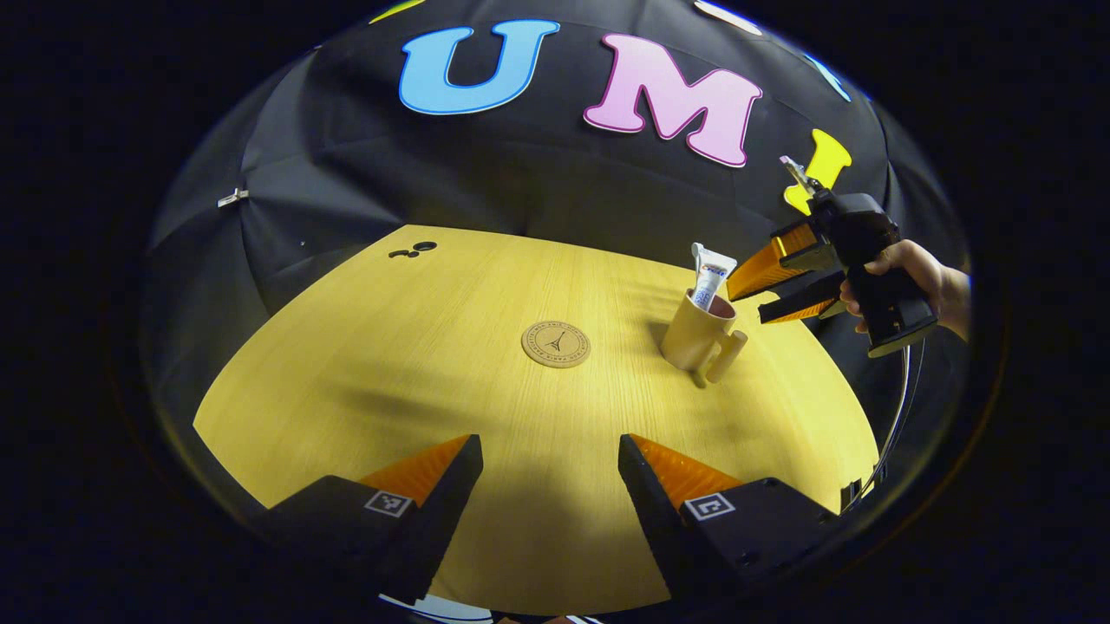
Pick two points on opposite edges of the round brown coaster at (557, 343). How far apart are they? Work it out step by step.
True span ≈ 9.2 cm
Edges: (521, 339), (590, 349)
Apparent span = √((590 − 521)² + (349 − 339)²) = 70 px
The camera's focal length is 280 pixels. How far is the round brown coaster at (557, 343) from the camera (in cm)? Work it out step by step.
Depth = focal length × true span ÷ apparent span = 280 × 9.2 ÷ 70 = 36.8 cm
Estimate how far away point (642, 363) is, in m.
0.35
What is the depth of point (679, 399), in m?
0.31
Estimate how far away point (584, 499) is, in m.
0.20
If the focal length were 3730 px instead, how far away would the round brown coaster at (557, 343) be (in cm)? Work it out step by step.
Depth = focal length × true span ÷ apparent span = 3730 × 9.2 ÷ 70 = 490.2 cm
